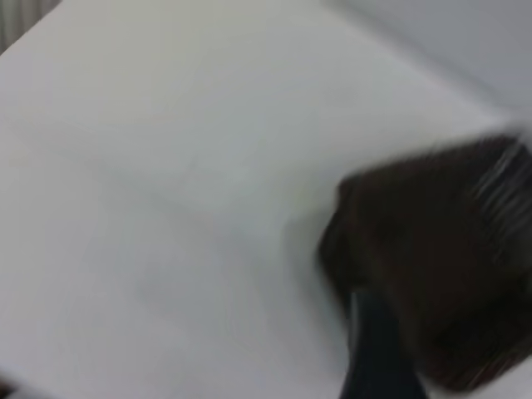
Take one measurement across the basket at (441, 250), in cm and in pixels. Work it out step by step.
Real span: about 20.5 cm
Edge pixels: (424, 153), (424, 375)
Apparent span = 375 - 153 = 222 px
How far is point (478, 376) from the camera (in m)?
0.437
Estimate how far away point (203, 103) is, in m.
0.567
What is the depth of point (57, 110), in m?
0.496
